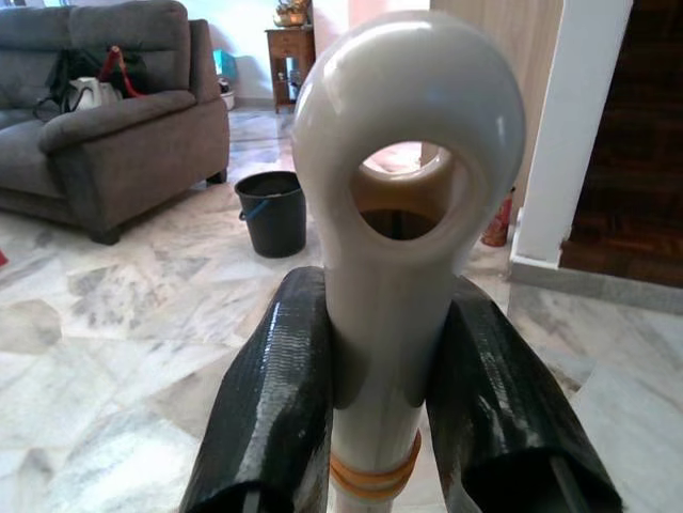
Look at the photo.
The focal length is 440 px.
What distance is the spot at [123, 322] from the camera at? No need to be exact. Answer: Roughly 1.39 m.
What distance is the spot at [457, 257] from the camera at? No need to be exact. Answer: Roughly 0.06 m.
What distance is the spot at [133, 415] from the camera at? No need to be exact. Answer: Roughly 1.07 m.
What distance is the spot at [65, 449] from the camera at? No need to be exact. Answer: Roughly 1.00 m.
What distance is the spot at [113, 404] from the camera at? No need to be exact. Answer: Roughly 1.10 m.
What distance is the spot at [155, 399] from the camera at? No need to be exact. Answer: Roughly 1.11 m.
